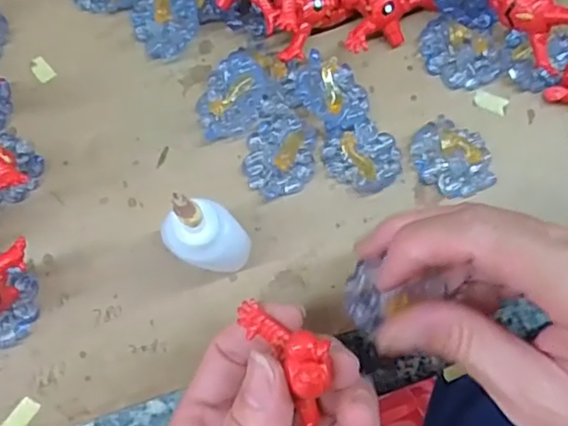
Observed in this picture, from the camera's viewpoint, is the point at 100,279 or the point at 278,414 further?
the point at 100,279

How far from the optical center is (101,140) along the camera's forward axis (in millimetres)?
277

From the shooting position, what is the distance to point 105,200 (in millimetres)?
269

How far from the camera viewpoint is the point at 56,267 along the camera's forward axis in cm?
26.5

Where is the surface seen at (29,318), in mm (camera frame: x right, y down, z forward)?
(-109, 45, 259)

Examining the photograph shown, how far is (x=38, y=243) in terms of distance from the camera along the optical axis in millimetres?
266

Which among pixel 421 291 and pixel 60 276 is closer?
pixel 421 291

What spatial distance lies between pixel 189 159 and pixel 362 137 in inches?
3.10

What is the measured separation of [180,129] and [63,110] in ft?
0.183

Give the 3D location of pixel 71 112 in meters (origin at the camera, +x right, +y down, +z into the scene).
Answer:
(-0.098, -0.046, 0.280)

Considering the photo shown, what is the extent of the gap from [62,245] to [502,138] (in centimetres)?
20.4

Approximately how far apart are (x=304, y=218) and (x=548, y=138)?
11.8cm

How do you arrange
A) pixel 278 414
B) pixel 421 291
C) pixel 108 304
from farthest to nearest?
pixel 108 304, pixel 421 291, pixel 278 414

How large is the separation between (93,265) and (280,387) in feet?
0.398

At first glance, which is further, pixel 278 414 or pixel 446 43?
pixel 446 43

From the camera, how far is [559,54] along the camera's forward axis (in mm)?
280

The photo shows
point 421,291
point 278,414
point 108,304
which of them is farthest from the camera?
point 108,304

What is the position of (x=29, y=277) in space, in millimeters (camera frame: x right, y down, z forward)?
(-110, 28, 262)

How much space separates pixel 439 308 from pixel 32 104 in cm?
20.2

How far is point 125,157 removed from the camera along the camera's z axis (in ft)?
0.902

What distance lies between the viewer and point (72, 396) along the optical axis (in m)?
0.254

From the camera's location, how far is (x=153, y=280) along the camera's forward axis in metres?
0.265

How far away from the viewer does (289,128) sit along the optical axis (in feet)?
0.889
